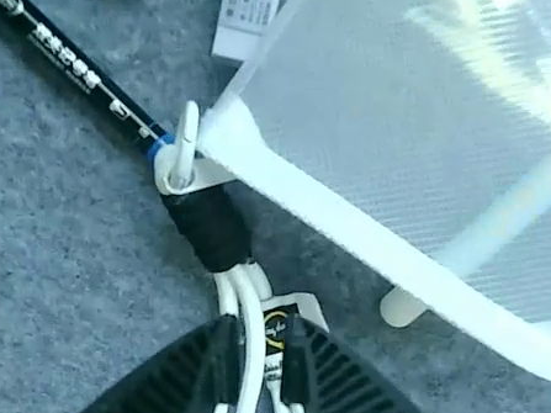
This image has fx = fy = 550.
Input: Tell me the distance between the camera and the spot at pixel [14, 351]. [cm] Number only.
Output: 17.9
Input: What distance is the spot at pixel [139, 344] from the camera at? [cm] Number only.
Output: 17.7
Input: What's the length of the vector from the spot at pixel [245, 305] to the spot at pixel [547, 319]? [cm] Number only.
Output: 9.3
